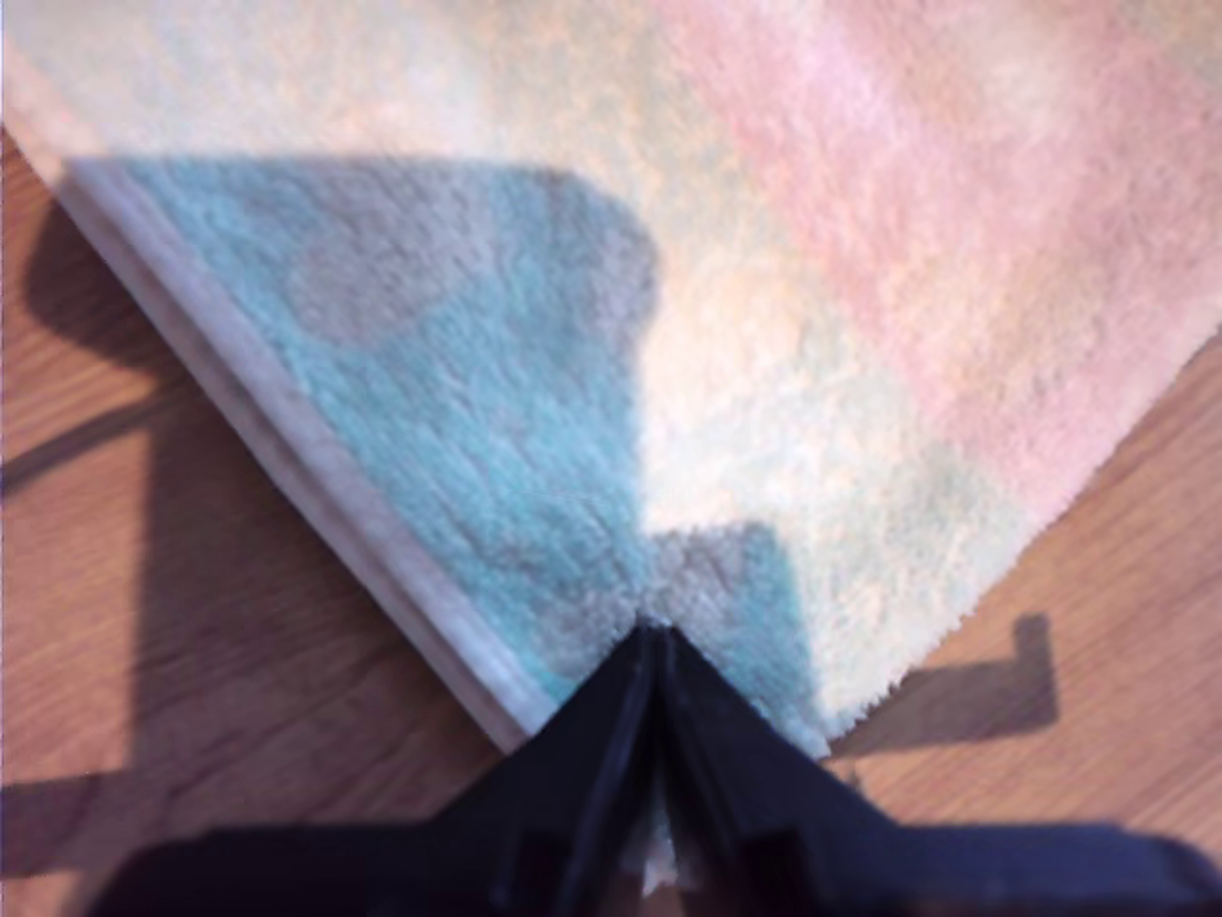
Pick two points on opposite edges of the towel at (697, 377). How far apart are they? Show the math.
Actual size: about 14.7 cm
Edges: (199, 377), (1173, 377)
Apparent size = 1173 - 199 = 974 px
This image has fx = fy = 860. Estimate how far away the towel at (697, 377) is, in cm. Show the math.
Depth = focal length * actual size / apparent size = 860 * 14.7 / 974 = 13.0 cm
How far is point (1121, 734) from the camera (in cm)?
13.7
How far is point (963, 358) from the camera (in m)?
0.13
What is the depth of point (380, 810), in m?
0.12
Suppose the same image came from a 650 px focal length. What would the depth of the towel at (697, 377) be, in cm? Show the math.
Depth = focal length * actual size / apparent size = 650 * 14.7 / 974 = 9.8 cm
